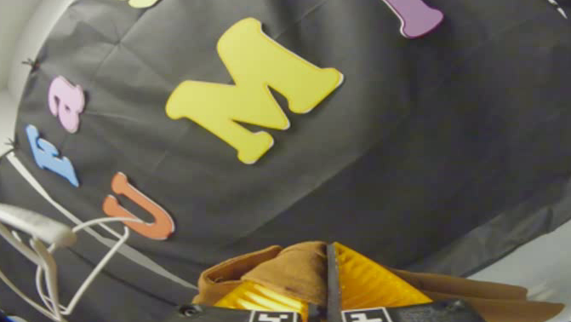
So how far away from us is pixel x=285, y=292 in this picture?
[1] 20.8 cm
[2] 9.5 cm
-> 2
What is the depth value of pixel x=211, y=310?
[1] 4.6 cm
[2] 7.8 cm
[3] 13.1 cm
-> 2
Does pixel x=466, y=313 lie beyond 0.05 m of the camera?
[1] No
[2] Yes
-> 2
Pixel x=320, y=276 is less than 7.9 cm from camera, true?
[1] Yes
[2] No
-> 2
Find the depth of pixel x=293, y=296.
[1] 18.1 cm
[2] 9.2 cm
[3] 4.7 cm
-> 2
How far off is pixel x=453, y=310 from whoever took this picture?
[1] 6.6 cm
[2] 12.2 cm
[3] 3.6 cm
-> 1
